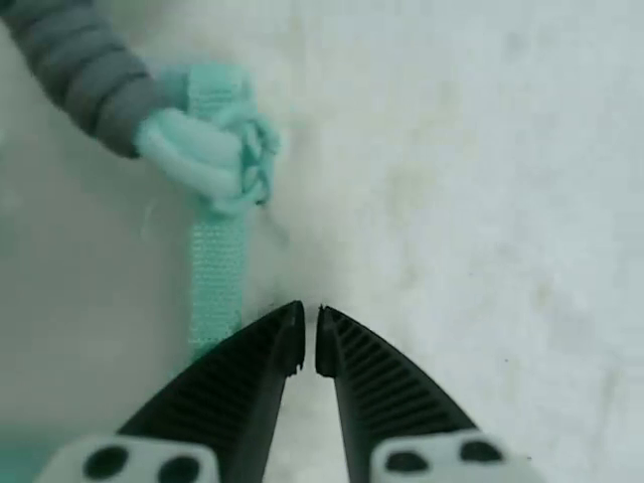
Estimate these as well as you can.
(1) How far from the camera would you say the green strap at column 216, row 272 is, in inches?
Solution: 5 inches
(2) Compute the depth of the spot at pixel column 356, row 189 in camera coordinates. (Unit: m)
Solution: 0.14 meters
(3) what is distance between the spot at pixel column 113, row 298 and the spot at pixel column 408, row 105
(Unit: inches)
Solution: 4 inches
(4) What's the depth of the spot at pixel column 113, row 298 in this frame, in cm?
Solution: 14 centimeters
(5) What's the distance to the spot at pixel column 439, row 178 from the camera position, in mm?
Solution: 140 millimeters
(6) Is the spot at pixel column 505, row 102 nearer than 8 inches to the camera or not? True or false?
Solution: True
